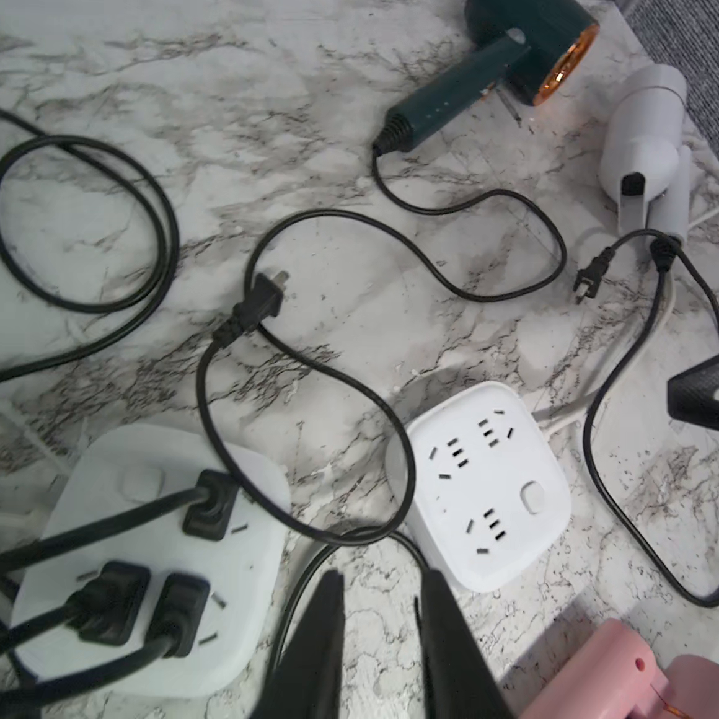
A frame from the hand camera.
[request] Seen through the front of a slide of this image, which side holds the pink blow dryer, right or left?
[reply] right
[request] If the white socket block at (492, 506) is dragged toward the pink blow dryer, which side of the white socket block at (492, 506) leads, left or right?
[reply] right
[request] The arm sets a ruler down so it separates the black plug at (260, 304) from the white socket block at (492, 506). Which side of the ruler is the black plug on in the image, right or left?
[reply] left
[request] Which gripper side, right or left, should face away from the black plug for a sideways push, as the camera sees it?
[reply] right
